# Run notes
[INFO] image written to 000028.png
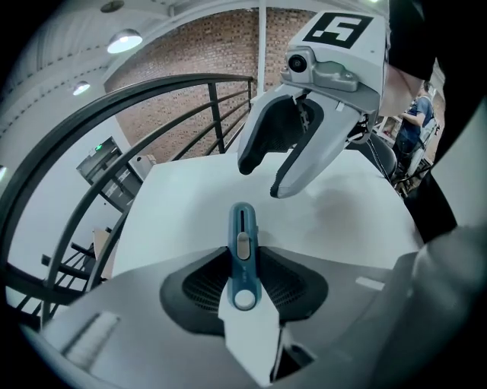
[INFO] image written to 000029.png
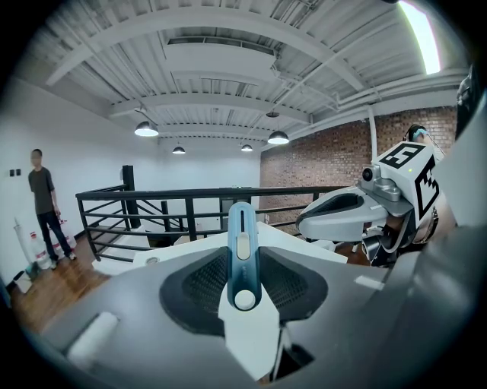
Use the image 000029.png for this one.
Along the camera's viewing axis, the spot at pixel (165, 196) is 87 cm out.
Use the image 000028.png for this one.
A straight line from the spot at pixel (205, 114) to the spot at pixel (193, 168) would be 309 cm long.
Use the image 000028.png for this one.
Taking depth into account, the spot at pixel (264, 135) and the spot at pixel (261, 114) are 2 cm apart.
